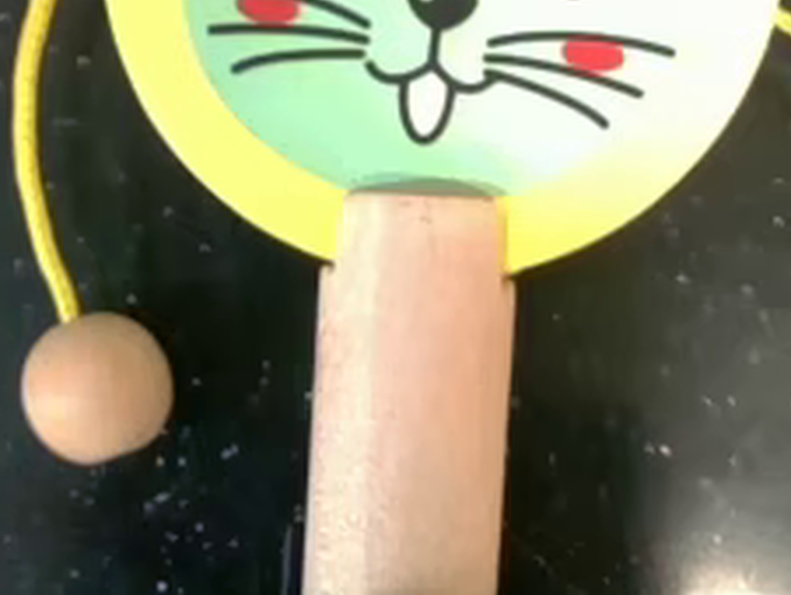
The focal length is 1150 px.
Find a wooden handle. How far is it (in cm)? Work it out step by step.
Pixel: (418, 299)
Edges: (304, 540), (500, 552)
Apparent span = √((500 - 304)² + (552 - 540)²) = 196 px
True span ≈ 1.3 cm
Distance = focal length · true span / apparent span = 1150 · 1.3 / 196 = 7.6 cm
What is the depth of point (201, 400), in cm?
9.8
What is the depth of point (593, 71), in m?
0.077
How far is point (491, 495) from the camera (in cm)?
7.9
